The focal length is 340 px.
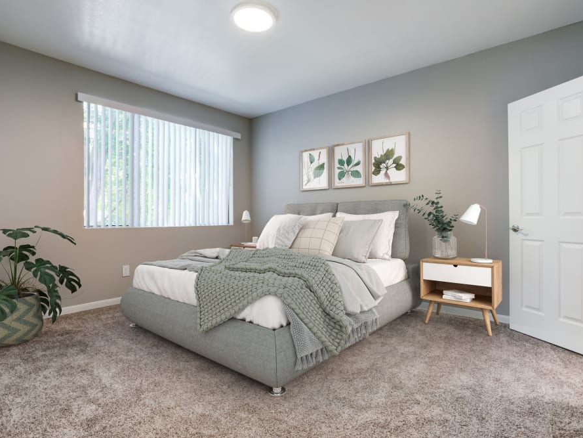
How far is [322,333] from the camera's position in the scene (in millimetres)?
1931

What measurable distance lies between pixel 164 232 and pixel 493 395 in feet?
12.2

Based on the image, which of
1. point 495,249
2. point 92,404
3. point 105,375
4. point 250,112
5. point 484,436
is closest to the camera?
point 484,436

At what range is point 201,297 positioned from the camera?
2.17 metres

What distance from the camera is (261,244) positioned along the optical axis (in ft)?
11.5

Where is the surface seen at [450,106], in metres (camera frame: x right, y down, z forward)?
(1.63, -1.16, 3.46)

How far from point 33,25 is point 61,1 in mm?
567

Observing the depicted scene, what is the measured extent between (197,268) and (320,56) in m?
2.34

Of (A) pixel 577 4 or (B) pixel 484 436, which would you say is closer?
(B) pixel 484 436

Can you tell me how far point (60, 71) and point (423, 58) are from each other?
3677 mm

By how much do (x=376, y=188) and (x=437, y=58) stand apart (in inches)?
57.8

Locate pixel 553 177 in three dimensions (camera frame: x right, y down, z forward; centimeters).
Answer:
(201, -32, 258)

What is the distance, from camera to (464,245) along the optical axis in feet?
10.9

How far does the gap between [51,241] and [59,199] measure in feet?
1.40

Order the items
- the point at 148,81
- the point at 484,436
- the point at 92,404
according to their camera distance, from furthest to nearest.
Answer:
the point at 148,81, the point at 92,404, the point at 484,436

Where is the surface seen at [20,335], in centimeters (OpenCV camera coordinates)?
(-205, 88, 258)

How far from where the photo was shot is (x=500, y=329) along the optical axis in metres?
2.89

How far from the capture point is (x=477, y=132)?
3.28m

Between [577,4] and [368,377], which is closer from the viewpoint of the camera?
[368,377]

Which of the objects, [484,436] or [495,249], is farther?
[495,249]

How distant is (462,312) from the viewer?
3333 mm

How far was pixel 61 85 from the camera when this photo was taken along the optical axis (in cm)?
347

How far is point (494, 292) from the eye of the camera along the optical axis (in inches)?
106
